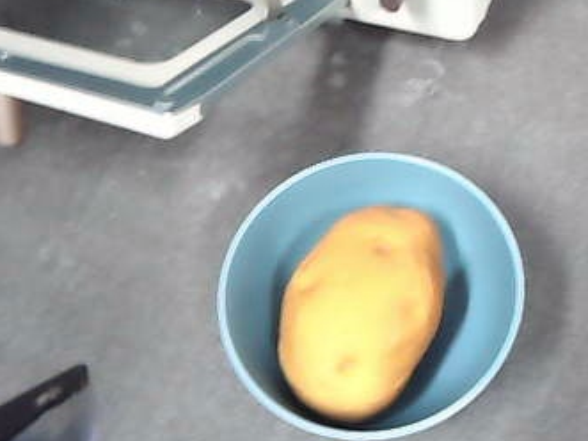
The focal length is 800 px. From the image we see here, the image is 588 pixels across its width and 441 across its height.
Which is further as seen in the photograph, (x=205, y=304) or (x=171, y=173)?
(x=171, y=173)

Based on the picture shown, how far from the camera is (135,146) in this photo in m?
0.436

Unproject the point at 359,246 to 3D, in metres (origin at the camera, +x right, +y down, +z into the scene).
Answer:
(0.026, 0.010, 0.321)

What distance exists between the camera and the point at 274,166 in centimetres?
41.4

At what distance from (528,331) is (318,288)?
0.103m

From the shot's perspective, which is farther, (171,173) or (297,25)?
(171,173)

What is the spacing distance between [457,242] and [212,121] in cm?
15.7

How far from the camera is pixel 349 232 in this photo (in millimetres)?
328

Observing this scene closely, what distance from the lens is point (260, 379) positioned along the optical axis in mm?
312

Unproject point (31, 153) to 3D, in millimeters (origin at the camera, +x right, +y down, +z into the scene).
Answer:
(-142, -36, 448)

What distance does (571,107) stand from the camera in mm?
394

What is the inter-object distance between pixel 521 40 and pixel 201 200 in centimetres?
18.8

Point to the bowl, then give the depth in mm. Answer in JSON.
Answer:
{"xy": [487, 253], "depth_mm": 330}

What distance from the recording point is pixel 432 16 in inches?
15.15

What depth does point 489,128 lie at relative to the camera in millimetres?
398

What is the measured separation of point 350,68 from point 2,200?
0.649 ft

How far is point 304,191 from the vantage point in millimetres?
348

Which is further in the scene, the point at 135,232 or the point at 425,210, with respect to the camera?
the point at 135,232
